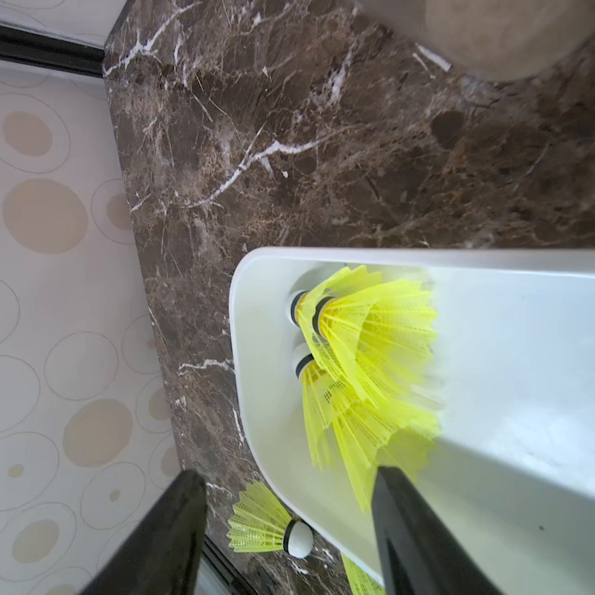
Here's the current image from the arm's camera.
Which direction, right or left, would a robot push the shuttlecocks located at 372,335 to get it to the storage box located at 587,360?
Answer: right
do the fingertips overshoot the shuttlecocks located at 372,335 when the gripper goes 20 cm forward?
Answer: yep
